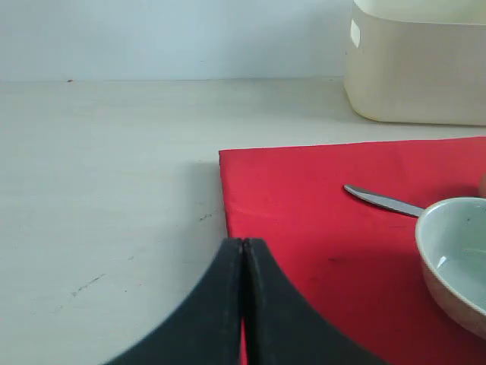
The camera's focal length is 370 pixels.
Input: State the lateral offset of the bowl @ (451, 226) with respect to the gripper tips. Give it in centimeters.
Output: right: 16.7 centimeters
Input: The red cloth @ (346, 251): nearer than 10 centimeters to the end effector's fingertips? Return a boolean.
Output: false
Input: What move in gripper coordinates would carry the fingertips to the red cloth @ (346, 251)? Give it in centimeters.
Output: right: 8.8 centimeters, then down: 11.0 centimeters, then forward: 17.5 centimeters
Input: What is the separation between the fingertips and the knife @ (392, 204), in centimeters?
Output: 28.1 centimeters
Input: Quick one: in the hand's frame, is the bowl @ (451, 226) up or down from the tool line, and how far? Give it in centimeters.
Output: down: 8.0 centimeters
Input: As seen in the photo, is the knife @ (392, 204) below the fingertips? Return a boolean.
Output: false
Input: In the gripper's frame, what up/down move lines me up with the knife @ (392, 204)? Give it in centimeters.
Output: down: 9.0 centimeters
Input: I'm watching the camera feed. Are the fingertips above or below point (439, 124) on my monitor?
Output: below
